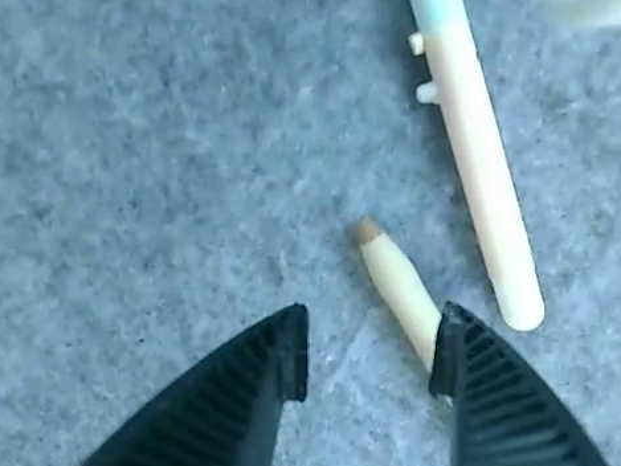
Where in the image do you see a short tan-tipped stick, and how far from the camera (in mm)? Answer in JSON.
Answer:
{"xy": [396, 283], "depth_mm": 155}

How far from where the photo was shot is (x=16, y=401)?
166mm

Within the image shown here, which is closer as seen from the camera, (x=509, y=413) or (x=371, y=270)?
(x=509, y=413)

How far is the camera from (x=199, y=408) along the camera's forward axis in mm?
96

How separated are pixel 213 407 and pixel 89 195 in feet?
0.27

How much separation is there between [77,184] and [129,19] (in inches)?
1.71

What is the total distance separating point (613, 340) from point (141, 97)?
0.14 meters

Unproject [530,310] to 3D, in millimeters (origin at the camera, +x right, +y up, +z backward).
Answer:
(58, -20, -154)

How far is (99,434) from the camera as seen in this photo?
16.8cm

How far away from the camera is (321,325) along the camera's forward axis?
0.533ft

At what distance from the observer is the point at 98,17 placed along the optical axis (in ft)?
0.49

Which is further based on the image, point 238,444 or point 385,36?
point 385,36

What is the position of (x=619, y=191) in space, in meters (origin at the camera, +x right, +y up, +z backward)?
(0.083, 0.011, -0.155)

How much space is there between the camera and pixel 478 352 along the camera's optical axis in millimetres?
109

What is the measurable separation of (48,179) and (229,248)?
1.89 inches

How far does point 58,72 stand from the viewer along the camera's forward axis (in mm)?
152

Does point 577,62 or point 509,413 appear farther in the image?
point 577,62

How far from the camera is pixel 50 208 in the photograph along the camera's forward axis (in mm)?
157
